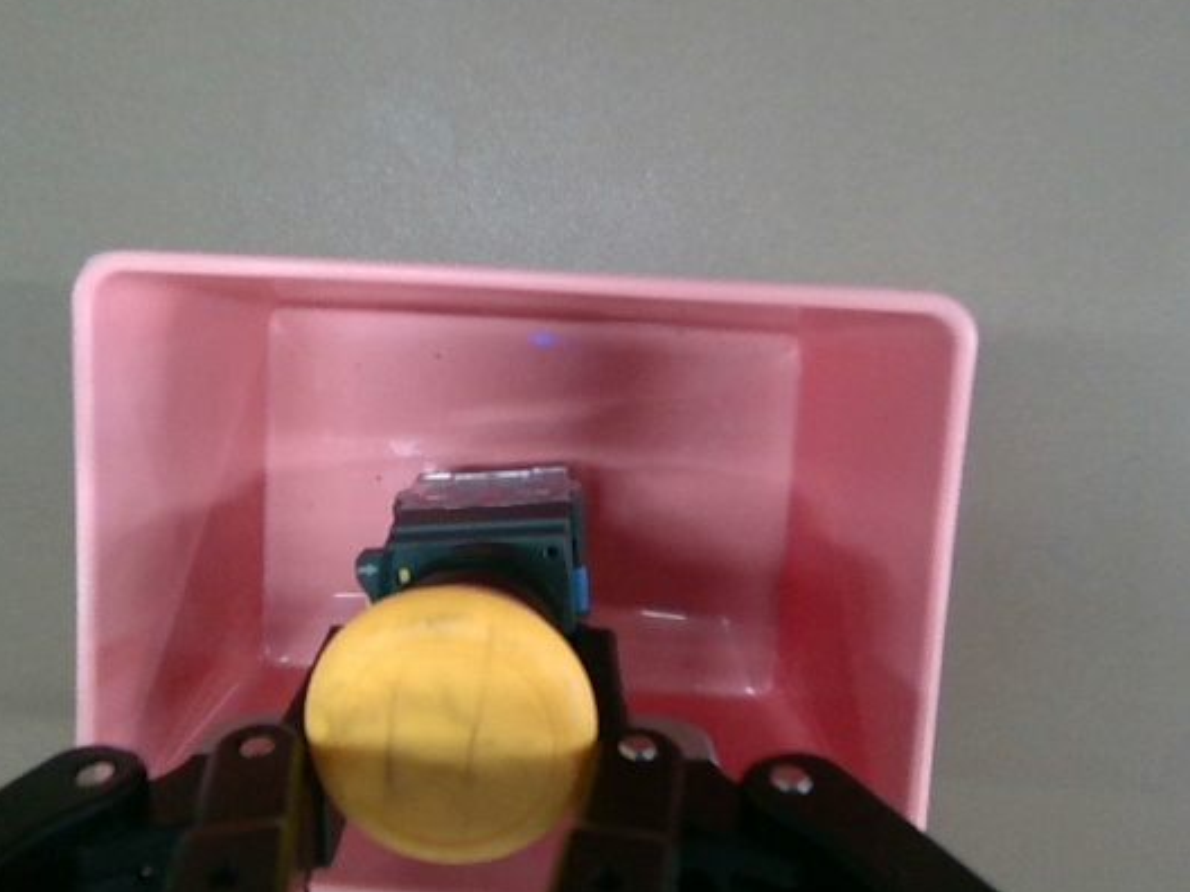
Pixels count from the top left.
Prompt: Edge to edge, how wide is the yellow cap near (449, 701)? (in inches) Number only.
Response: 1.5

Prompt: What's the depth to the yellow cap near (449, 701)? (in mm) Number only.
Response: 109

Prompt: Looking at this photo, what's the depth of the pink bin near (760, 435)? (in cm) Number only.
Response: 20.7

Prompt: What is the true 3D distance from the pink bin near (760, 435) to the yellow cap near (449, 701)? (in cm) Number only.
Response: 11.9

